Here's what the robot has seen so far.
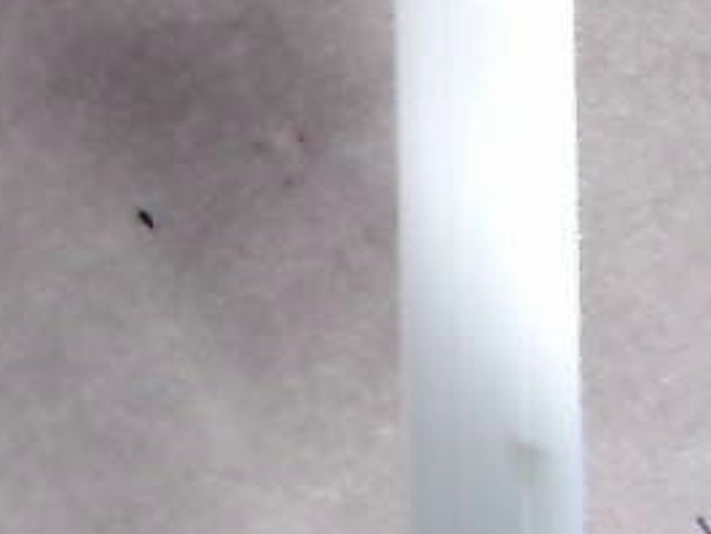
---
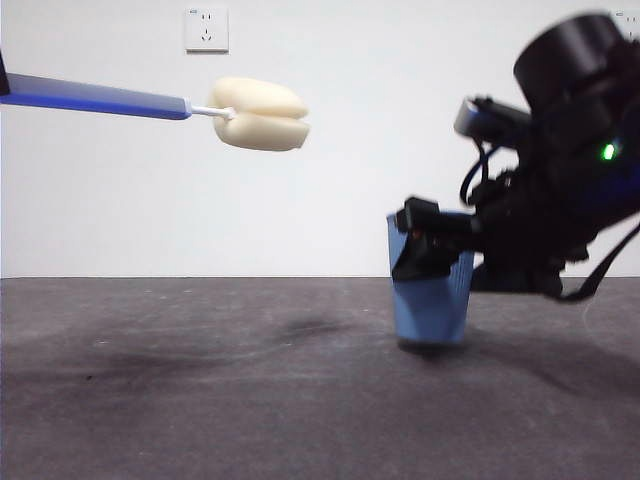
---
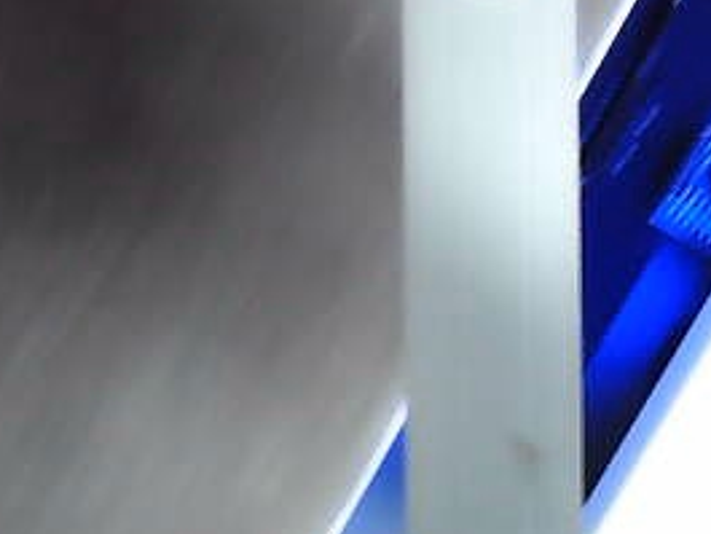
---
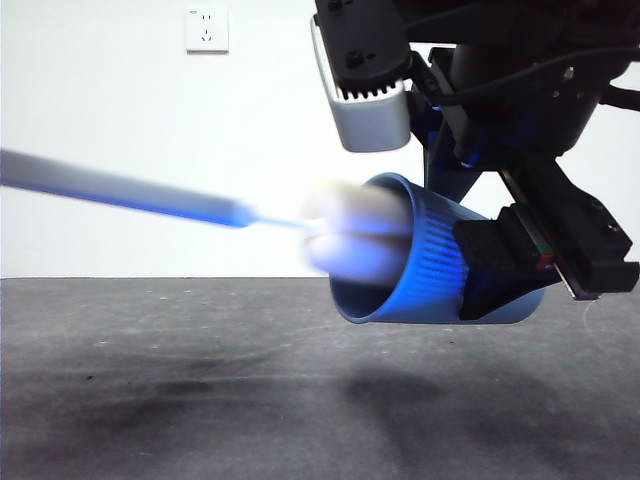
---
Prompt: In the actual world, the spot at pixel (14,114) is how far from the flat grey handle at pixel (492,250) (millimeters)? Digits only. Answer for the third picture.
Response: 165

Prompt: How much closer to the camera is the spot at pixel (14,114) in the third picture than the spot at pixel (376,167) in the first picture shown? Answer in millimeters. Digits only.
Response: 54

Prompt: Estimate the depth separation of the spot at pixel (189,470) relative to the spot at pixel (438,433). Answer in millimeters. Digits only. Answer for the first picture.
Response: 183

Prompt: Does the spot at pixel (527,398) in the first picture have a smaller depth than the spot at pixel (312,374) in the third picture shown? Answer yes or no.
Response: yes

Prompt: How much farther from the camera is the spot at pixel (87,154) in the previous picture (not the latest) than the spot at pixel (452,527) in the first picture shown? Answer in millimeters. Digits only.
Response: 143

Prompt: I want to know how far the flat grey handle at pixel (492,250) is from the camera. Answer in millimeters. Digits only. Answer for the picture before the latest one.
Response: 115

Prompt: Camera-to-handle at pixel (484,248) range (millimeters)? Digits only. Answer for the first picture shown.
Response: 114

